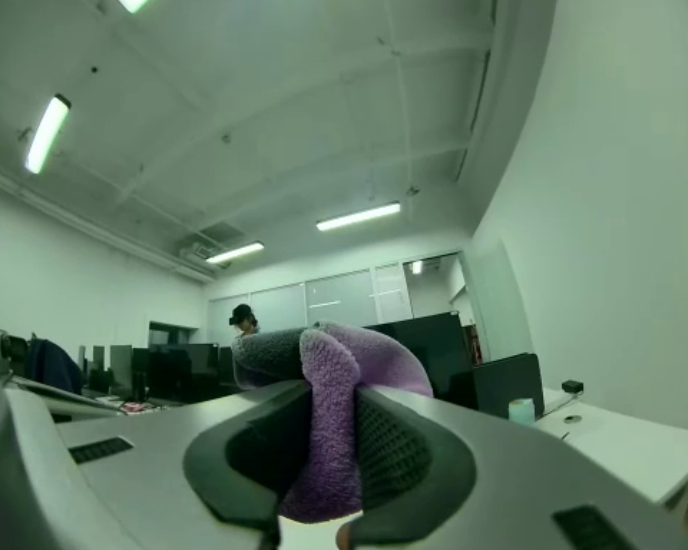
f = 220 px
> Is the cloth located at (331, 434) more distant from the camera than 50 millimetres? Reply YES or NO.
YES
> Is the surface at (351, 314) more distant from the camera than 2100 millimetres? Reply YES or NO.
YES
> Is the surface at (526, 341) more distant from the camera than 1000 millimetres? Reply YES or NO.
YES
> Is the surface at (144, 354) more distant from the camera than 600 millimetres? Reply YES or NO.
YES
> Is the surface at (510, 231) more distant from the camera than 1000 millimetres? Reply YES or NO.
YES
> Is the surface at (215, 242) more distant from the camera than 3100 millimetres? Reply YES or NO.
YES
